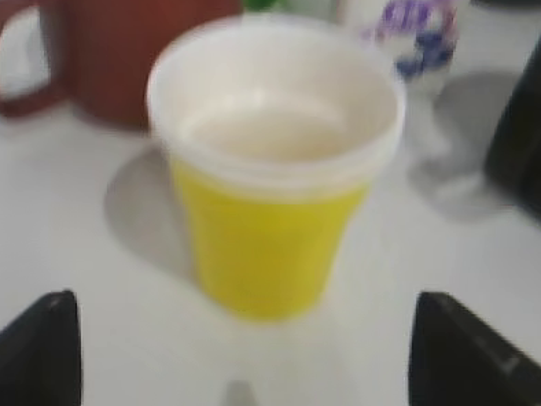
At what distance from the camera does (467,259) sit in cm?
25.7

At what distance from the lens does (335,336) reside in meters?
0.230

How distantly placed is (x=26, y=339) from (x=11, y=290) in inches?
5.81

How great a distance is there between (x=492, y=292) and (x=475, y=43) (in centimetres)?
16.2

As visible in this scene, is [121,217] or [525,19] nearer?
[121,217]

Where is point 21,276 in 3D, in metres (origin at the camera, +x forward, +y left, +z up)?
(0.238, 0.089, -0.026)

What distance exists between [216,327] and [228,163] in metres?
0.077

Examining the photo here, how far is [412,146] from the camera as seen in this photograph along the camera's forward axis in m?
0.298

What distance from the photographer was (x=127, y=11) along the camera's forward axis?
246mm

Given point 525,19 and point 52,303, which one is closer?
point 52,303

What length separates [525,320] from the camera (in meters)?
0.240

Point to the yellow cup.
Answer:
(272, 168)

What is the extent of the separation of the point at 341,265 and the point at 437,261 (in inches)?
1.40

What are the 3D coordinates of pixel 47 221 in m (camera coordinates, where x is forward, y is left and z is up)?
(0.256, 0.086, -0.007)

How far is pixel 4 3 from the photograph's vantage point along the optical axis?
0.791ft

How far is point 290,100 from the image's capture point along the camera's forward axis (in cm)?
22.0

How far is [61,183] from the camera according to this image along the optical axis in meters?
0.271

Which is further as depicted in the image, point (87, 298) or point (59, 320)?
point (87, 298)
